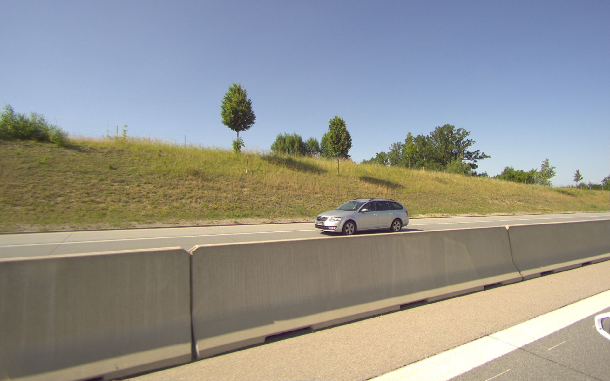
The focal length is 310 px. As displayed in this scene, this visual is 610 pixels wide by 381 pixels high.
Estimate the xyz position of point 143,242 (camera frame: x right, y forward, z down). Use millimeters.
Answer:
(-5114, 9752, 1499)

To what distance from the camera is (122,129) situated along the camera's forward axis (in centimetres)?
2441

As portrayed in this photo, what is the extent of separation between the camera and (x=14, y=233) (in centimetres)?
1107

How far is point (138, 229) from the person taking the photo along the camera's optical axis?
12.8m

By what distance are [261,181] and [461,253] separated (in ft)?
64.7

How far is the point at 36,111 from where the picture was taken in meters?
22.3

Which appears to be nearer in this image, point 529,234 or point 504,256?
point 504,256

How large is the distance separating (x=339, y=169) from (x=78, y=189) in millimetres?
21959

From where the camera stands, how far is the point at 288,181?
25371 mm

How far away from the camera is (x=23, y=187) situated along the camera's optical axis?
53.5 feet

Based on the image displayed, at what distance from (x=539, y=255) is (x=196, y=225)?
12.8m

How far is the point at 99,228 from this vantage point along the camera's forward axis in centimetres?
1373

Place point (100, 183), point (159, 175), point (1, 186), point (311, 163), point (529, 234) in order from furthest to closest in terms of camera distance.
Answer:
point (311, 163) → point (159, 175) → point (100, 183) → point (1, 186) → point (529, 234)

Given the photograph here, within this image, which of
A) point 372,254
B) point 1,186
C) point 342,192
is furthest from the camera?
point 342,192

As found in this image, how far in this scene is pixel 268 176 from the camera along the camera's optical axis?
25499mm

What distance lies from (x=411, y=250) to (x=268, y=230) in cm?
890

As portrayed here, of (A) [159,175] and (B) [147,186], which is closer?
(B) [147,186]

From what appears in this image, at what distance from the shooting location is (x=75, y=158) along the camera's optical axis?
66.8ft

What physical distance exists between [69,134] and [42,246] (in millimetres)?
20294

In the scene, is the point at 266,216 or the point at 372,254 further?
the point at 266,216

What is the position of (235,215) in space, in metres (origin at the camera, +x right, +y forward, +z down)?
(-4.30, 18.70, 1.30)

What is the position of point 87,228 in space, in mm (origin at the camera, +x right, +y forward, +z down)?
(-9452, 13479, 1471)

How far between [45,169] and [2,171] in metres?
1.84
